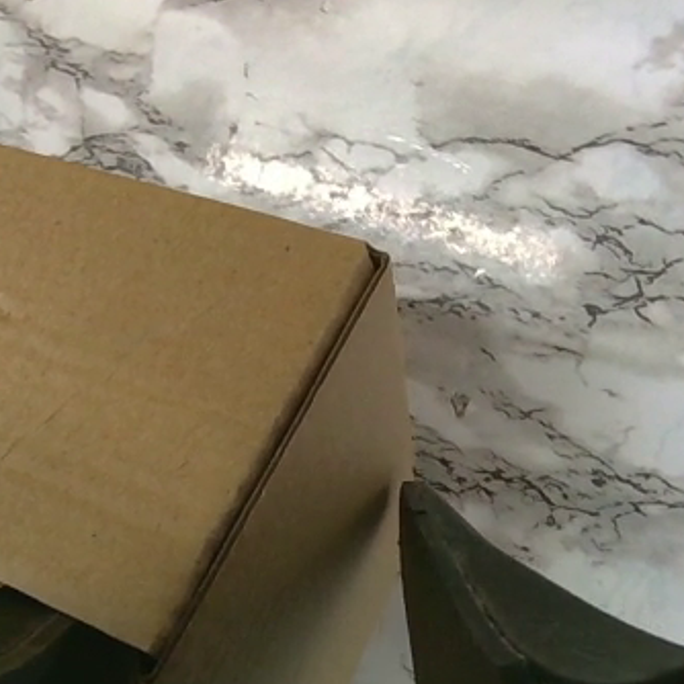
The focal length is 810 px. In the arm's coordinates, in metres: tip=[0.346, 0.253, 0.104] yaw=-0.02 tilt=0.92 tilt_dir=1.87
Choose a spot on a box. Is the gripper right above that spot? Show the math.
Box: pixel (115, 396)
Going straight down, the gripper lands at: (413, 459)
Gap right in the image ~ -0.001 m
Gap up in the image ~ 0.021 m
Image right, in the arm's axes = (cos(yaw), sin(yaw)) = (cos(-0.02), sin(-0.02)) = (1.000, -0.020)
Image up, in the arm's axes = (-sin(yaw), cos(yaw)) = (0.020, 1.000)
Move = gap right * image right + gap up * image up = -0.001 * (1.000, -0.020) + 0.021 * (0.020, 1.000) = (-0.001, 0.021) m
Target = tip + move = (0.346, 0.253) + (-0.001, 0.021) = (0.345, 0.274) m
Length of the move = sqrt((-0.001)**2 + 0.021**2) = 0.021 m
Lined up (within 0.02 m)? 0.021 >= 0.02, so no
